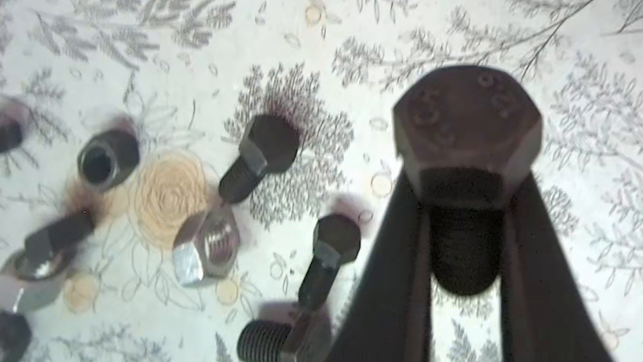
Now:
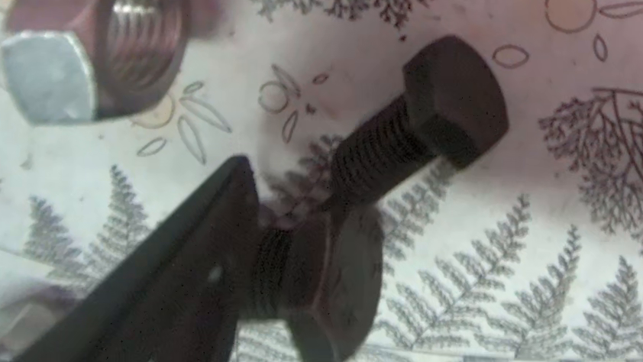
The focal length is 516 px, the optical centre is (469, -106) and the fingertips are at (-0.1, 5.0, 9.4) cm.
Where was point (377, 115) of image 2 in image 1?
[312, 260]
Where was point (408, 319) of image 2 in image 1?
out of view
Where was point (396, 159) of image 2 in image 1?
[323, 281]
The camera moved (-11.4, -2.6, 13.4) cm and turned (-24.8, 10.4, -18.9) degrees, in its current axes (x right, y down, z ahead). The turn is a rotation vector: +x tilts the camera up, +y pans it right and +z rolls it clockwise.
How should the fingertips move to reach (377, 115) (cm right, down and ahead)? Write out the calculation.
In image 1: (312, 260)
Lens distortion: small
Corrected for the turn = (312, 260) rotated by (24.8, -10.4, 18.9) degrees = (169, -66)
Disparity in x = 169 - 377 = -208 px
Pixels from centre = 169 - 469 = -300 px
Depth = (focal length · move right - pixels from centre · move ahead) / disparity = (516 · (-11.4) - (-300) · 13.4) / (-208) = (-5882.4 - (-4020)) / (-208) = -1862.4 / (-208) = 9.0 cm
Right of the camera ≈ -1.6 cm
Down from the camera ≈ 3.6 cm
From the fingertips = (right, down, depth) - fingertips = (-1.6, 3.6, 9.0) - (-0.1, 5.0, 9.4) = (-1.5, -1.4, -0.4) cm
If I closed now, would that point be between the fingertips? maybe
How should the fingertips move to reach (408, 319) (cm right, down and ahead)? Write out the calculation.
In image 1: out of view, so can't triangulate
Depth by eye ≈ 11.1 cm
Right of the camera ≈ -1.3 cm
Down from the camera ≈ 8.6 cm
From the fingertips = (right, down, depth) - fingertips = (-1.3, 8.6, 11.1) - (-0.1, 5.0, 9.4) = (-1.2, 3.6, 1.7) cm
If I closed now, would that point be between the fingertips? no
